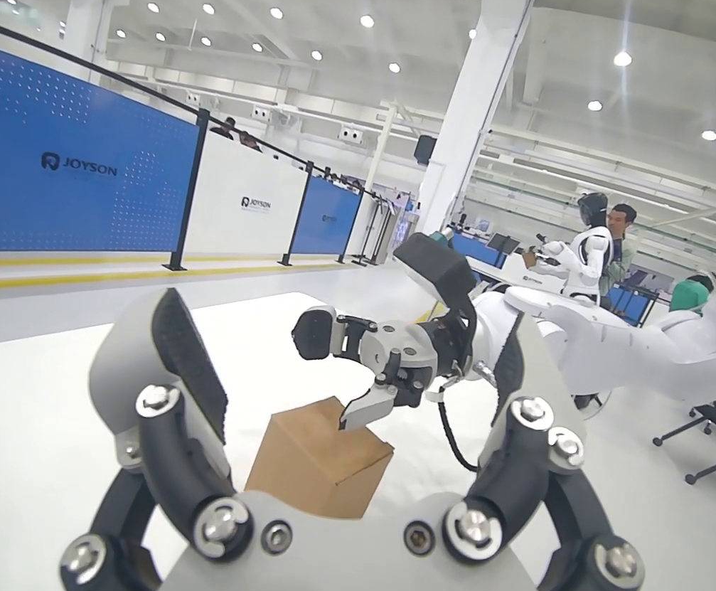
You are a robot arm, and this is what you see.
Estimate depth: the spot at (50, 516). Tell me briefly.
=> Around 23 centimetres.
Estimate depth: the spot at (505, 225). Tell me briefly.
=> Around 604 centimetres.
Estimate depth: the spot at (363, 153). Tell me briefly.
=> Around 622 centimetres.
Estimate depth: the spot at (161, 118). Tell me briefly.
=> Around 208 centimetres.
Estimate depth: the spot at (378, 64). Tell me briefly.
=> Around 591 centimetres.
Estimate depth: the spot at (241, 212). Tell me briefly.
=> Around 303 centimetres.
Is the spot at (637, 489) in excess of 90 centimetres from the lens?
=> Yes
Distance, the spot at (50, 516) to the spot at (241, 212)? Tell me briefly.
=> ~307 centimetres
